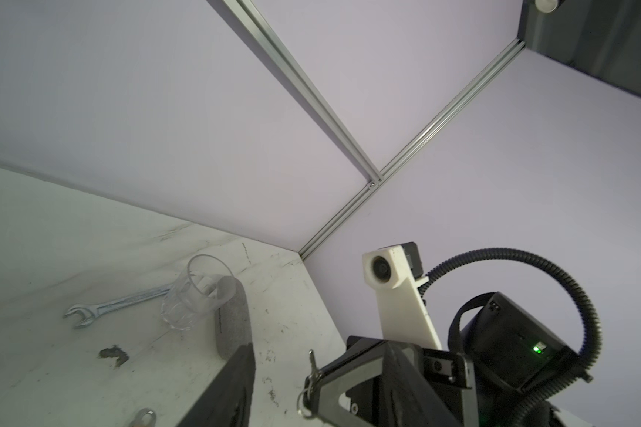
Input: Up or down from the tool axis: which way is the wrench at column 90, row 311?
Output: down
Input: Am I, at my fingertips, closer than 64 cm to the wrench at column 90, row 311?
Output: yep
